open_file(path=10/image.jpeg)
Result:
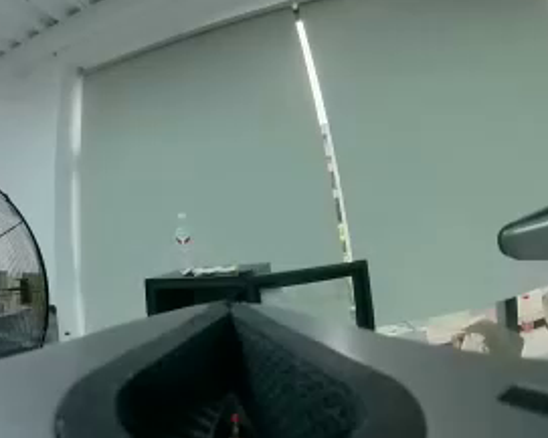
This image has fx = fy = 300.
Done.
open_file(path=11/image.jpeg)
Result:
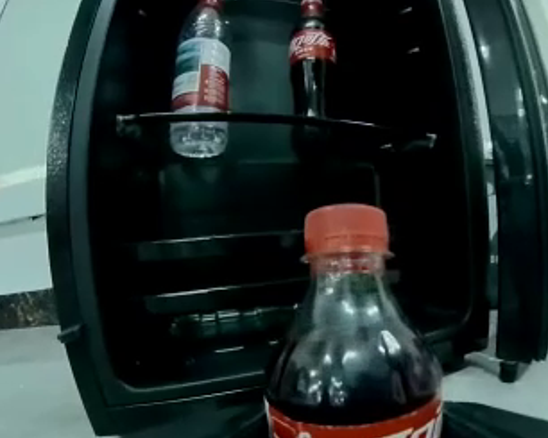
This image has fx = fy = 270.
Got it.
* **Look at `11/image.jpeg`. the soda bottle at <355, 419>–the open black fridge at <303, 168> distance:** 0.34 metres
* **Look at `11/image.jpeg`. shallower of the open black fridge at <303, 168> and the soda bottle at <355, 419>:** the soda bottle
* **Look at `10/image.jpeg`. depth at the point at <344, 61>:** 1.65 metres
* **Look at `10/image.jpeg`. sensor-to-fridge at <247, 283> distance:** 0.92 metres
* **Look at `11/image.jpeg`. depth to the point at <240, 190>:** 0.36 metres
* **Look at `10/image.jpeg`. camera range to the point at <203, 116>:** 1.83 metres
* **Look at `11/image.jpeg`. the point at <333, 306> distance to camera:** 0.08 metres
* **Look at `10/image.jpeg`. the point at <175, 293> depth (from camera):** 1.05 metres
